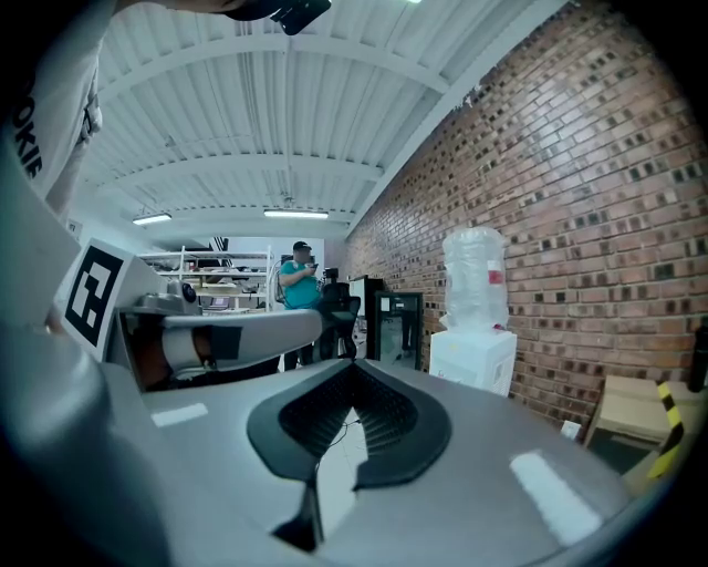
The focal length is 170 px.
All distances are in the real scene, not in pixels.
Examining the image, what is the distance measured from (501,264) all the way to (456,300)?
24.4 cm

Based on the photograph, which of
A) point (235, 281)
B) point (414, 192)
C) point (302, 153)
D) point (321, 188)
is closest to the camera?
point (414, 192)

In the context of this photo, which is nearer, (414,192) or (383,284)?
(414,192)

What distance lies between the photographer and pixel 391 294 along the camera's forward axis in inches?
51.72

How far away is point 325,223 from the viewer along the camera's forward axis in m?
3.720

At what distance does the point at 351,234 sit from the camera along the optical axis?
11.998 feet

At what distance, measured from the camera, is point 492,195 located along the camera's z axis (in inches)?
28.96

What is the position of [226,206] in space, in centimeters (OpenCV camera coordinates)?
(-270.5, -154.0, 284.0)

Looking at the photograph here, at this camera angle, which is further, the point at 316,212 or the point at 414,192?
the point at 316,212

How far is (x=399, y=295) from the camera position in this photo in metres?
1.283

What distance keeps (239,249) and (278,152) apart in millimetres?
4098

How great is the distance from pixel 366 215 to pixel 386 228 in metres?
0.816

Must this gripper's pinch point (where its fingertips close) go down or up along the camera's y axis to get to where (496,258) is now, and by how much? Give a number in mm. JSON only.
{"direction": "up", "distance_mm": 137}

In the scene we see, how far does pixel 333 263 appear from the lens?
463.4cm

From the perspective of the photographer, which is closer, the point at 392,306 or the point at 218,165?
the point at 392,306

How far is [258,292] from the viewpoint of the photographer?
2923 millimetres

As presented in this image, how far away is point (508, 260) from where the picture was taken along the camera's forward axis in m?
0.689

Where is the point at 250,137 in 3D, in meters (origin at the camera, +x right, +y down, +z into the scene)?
(-1.248, -1.697, 1.442)

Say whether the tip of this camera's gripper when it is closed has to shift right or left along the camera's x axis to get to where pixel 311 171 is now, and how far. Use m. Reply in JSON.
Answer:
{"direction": "left", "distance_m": 0.589}

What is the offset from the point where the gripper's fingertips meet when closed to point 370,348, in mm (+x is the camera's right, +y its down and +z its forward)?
(158, 635, 1500)

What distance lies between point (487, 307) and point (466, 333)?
0.140 m

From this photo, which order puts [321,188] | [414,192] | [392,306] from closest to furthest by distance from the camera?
[392,306], [414,192], [321,188]

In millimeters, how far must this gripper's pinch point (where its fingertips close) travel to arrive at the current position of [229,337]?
73

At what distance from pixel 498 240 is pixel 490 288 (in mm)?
206

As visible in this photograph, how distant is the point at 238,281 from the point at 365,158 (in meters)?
3.261

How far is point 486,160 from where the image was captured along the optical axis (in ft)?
2.371

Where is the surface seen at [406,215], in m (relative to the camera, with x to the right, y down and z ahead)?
(0.526, -0.657, 1.605)
